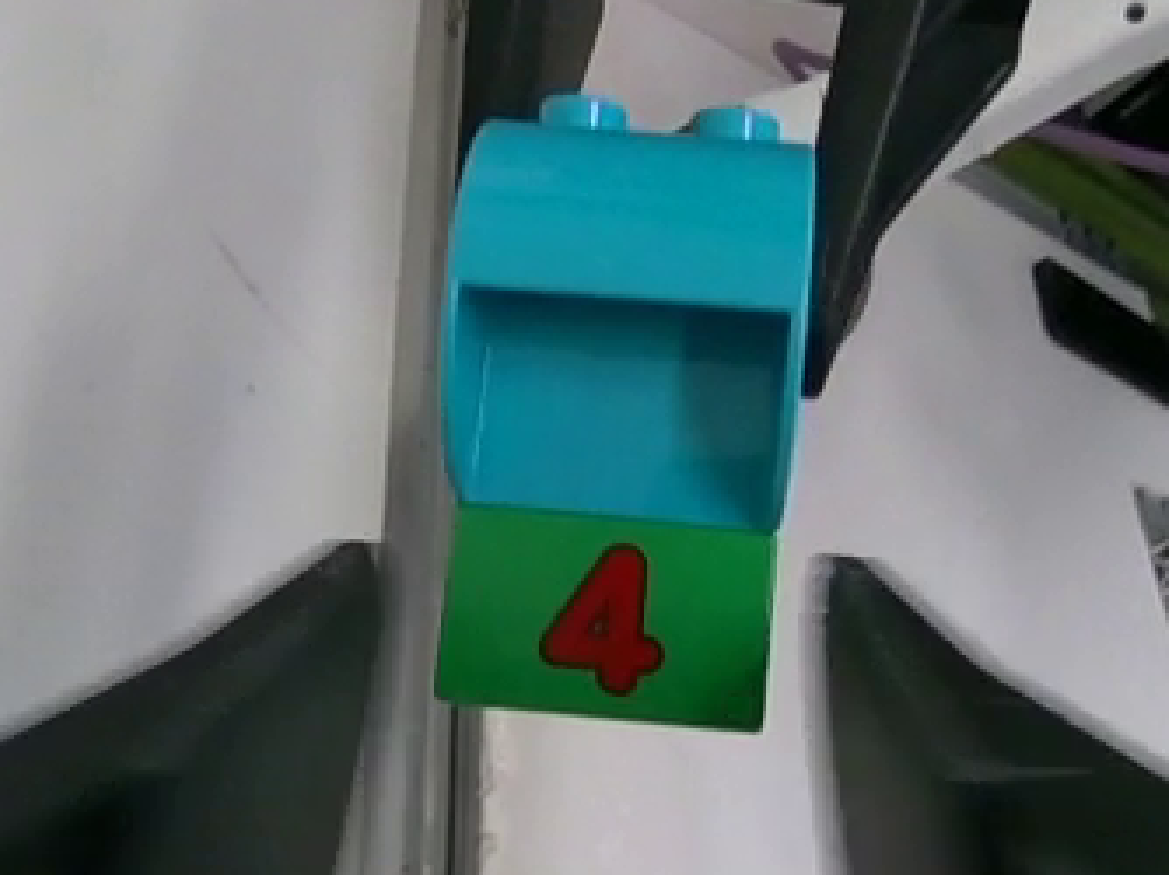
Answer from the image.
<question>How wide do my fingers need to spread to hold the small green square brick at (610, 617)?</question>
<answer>19 mm</answer>
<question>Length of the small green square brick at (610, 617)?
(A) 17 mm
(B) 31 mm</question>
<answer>(B) 31 mm</answer>
